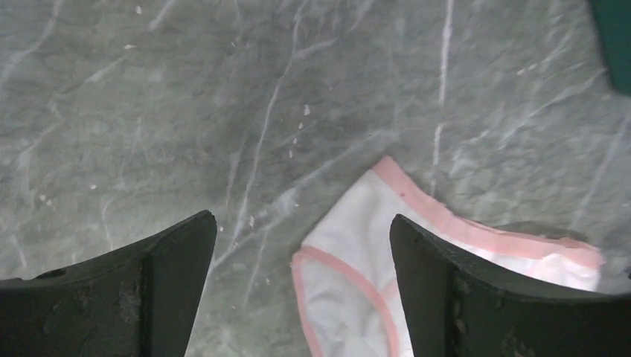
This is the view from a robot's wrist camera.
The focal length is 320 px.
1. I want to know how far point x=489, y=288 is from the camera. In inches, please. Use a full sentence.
Point x=489, y=288 sits 2.6 inches from the camera.
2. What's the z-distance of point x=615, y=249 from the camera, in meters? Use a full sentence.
The distance from the camera to point x=615, y=249 is 0.307 meters.
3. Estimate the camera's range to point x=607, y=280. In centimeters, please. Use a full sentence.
From where the picture was taken, point x=607, y=280 is about 31.2 centimeters away.
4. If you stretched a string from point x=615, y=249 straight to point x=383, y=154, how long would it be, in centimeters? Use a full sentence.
The distance separating point x=615, y=249 and point x=383, y=154 is roughly 26.7 centimeters.
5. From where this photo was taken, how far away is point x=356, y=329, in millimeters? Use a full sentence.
Point x=356, y=329 sits 250 millimeters from the camera.
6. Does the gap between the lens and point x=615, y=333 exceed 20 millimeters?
Yes.
